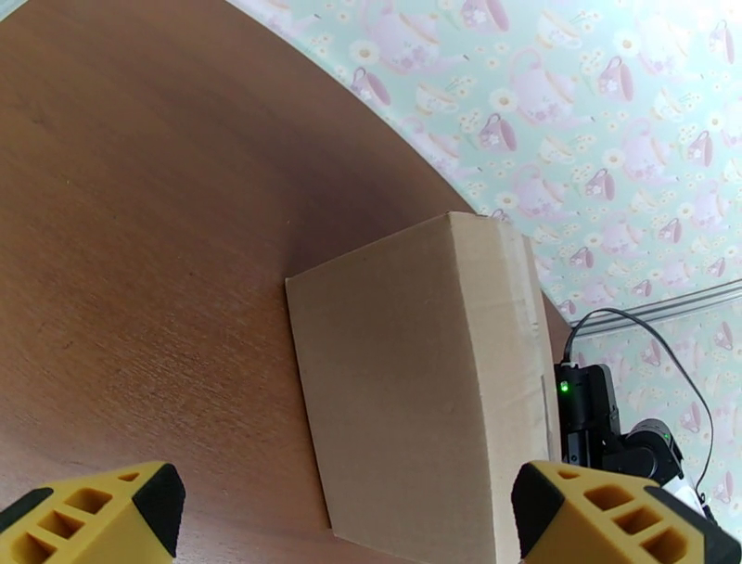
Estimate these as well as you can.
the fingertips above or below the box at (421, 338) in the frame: Below.
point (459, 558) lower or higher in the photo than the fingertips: Lower.
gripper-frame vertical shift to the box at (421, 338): Down by 2in.
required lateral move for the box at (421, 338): Right.
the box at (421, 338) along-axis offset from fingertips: 5in.
